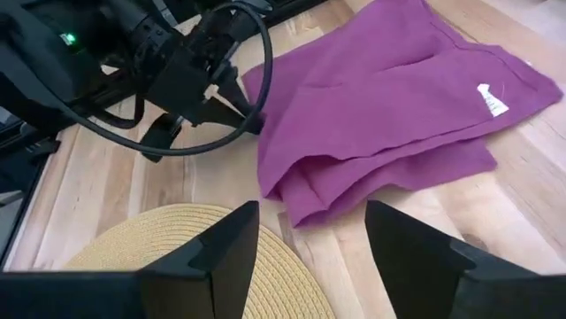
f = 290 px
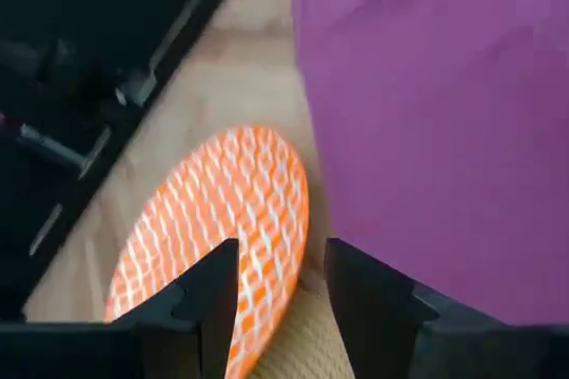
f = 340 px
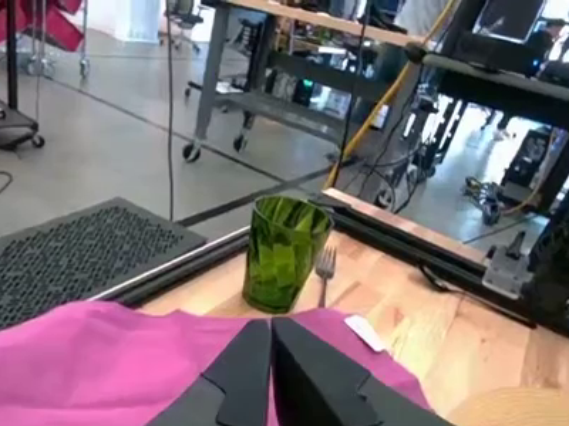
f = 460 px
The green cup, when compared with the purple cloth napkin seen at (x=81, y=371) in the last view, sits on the right.
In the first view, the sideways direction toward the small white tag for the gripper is right.
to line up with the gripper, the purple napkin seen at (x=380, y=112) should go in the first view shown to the left.
